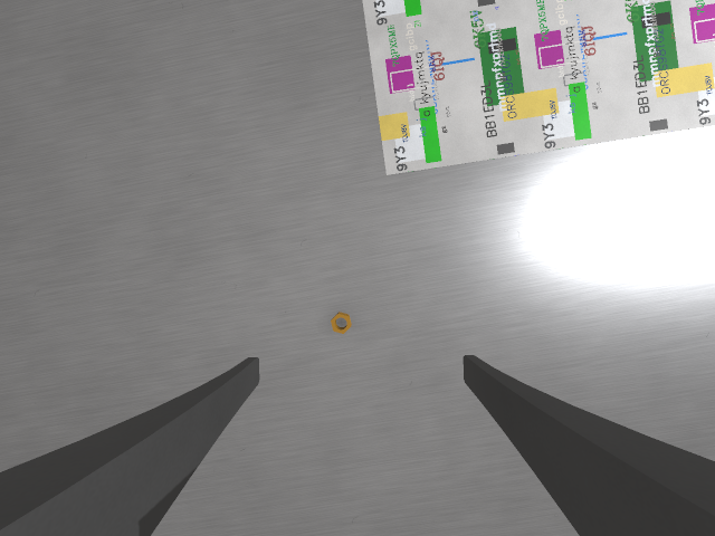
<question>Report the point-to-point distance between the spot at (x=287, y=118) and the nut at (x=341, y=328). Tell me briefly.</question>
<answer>Between the spot at (x=287, y=118) and the nut at (x=341, y=328), the distance is 154 mm.</answer>
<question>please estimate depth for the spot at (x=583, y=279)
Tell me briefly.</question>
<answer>The spot at (x=583, y=279) sits 172 mm from the camera.</answer>
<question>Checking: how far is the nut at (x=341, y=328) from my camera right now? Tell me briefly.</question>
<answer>The range from the camera to the nut at (x=341, y=328) is 174 mm.</answer>
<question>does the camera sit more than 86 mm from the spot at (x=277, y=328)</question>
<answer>yes</answer>
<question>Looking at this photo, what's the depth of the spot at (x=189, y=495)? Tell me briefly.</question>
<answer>Relative to the camera, the spot at (x=189, y=495) sits at a depth of 185 mm.</answer>
